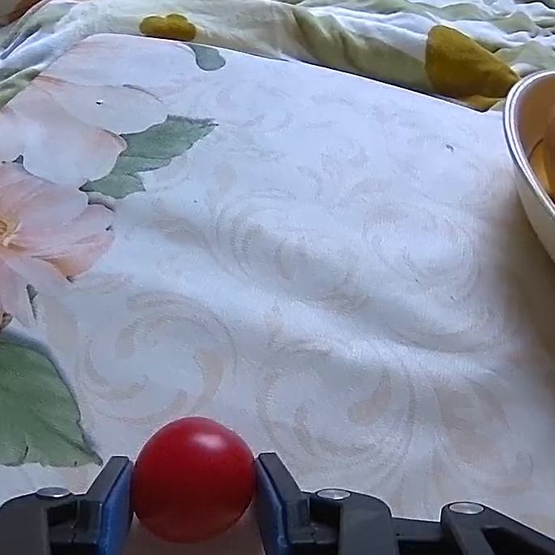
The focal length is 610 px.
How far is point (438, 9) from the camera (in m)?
0.76
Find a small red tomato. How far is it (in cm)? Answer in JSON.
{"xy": [192, 478], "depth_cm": 13.0}
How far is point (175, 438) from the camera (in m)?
0.14
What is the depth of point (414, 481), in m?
0.16
